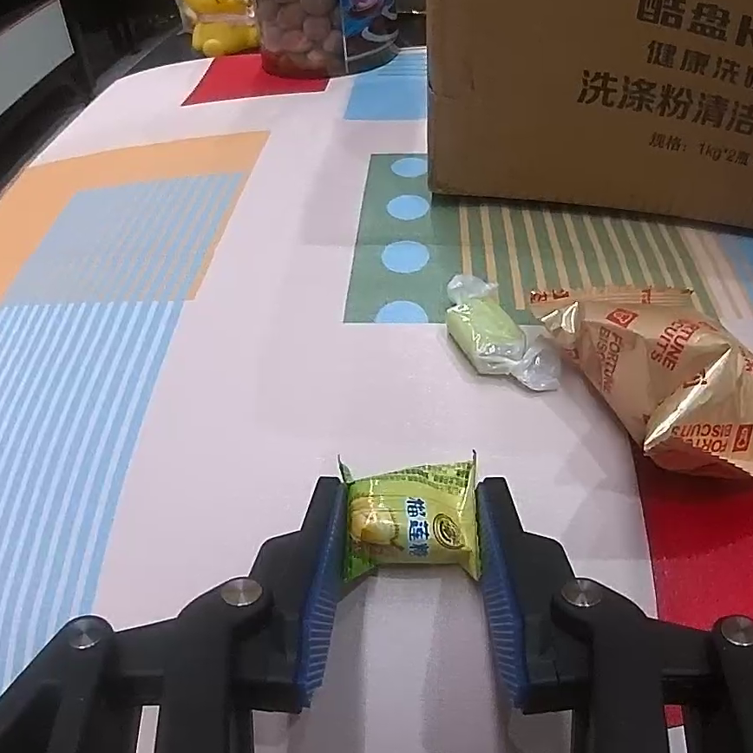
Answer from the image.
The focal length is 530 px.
Operator: Swiping on a touchscreen showing this image from the yellow bear straight over to the green snack packet @ [409, 533], would the swipe go right or left?
Robot: Right.
Operator: Between the yellow bear and the image centre, which has the larger pixel x-coordinate, the object or the centre?
Robot: The centre.
